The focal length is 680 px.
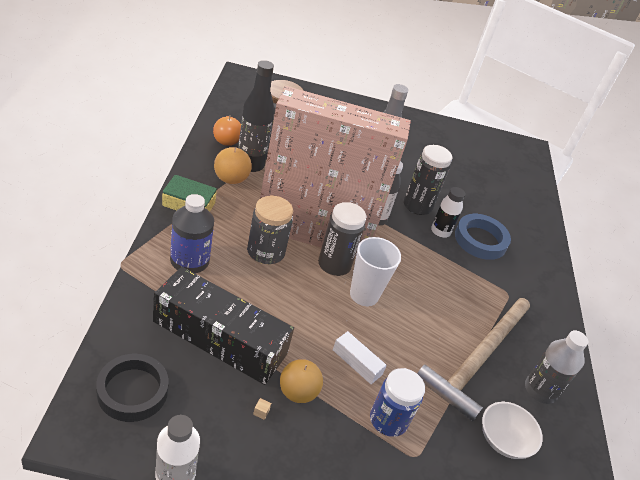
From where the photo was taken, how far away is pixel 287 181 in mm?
1175

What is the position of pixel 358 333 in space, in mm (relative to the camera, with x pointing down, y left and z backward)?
(157, -65, -1132)

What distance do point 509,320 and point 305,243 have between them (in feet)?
1.29

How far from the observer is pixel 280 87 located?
4.482 feet

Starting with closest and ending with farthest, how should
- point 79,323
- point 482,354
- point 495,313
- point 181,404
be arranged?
point 181,404 → point 482,354 → point 495,313 → point 79,323

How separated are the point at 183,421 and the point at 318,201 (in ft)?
1.63

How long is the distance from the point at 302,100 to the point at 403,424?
20.81 inches

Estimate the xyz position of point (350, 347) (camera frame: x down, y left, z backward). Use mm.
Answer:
(170, -48, -1070)

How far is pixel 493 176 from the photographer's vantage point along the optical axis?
154.4 centimetres

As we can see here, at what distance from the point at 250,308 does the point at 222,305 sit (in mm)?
43

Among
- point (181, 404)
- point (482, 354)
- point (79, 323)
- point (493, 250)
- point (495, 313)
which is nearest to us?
point (181, 404)

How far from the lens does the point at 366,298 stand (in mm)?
1162

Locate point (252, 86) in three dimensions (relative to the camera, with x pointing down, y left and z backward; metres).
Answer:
(-0.368, 0.162, -1.619)

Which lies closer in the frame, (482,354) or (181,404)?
(181,404)

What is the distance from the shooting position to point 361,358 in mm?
1059

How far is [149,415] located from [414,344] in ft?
1.47

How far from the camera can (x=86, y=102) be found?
2631mm

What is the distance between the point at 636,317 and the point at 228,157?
1.71 meters

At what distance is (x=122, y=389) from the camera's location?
38.28 inches

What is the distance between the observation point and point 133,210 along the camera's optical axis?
2253 millimetres

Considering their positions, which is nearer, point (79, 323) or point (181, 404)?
point (181, 404)

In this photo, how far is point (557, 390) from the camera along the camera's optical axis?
107.6 centimetres

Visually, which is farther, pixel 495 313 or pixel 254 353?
pixel 495 313
